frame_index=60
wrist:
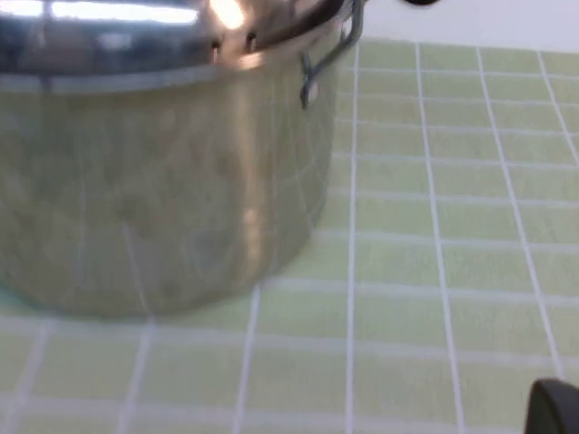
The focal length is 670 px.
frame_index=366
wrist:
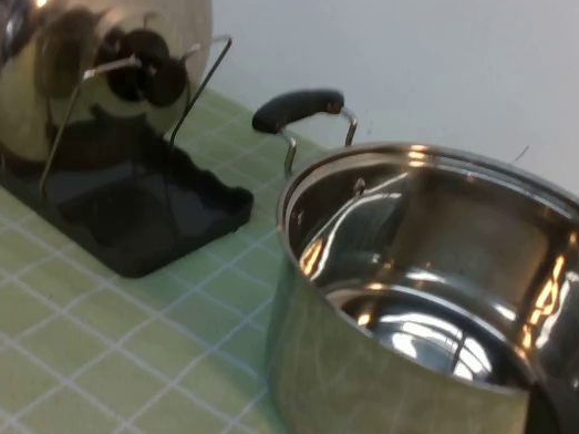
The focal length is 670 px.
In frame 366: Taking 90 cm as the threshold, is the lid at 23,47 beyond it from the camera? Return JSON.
{"estimate": false}
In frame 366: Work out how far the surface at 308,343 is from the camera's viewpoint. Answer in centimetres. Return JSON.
{"estimate_cm": 34.8}
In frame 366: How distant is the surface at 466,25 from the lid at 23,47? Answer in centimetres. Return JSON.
{"estimate_cm": 33.7}
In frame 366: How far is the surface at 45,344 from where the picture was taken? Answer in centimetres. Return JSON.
{"estimate_cm": 42.1}
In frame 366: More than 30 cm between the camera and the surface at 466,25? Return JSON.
{"estimate": true}
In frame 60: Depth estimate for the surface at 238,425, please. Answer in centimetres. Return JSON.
{"estimate_cm": 28.3}
